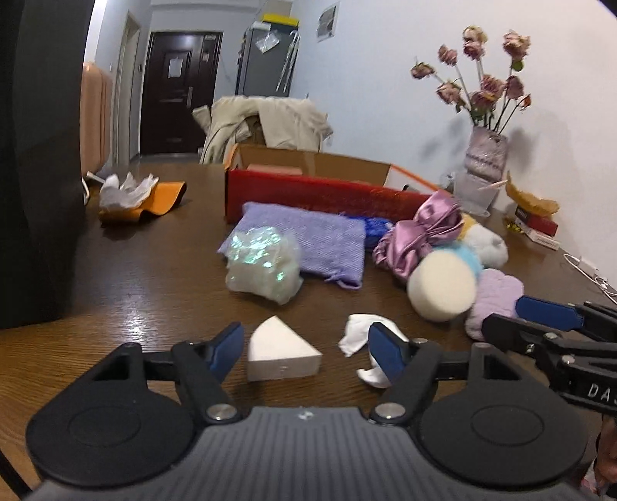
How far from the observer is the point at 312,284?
0.866 ft

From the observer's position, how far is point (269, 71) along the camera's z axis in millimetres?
2587

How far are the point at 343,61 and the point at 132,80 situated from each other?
9.978 feet

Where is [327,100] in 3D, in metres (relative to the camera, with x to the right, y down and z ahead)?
(0.149, -1.203, 1.976)

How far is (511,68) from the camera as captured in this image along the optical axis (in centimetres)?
47.7

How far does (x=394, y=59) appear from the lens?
121.0 cm

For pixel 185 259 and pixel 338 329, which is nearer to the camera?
pixel 338 329

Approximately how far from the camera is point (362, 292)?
0.870ft

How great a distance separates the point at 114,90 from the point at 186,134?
5.749 ft

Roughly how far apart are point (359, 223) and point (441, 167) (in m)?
0.942

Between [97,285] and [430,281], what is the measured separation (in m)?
0.289

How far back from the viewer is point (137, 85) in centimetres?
314.9

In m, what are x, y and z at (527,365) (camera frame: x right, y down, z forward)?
(0.202, 0.100, 0.194)

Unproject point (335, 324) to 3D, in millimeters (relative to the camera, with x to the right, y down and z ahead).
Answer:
(21, 53, 220)

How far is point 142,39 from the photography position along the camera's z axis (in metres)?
2.738

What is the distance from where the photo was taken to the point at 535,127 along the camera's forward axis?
0.616m

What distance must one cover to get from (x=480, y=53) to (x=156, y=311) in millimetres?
906

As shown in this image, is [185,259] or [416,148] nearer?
[185,259]

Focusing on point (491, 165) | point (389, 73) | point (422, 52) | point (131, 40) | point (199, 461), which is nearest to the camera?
point (199, 461)

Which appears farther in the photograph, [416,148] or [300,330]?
[416,148]

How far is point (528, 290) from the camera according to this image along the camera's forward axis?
0.327 m

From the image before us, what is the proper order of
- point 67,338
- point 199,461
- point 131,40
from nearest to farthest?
point 199,461 < point 67,338 < point 131,40

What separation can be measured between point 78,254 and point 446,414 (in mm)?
336
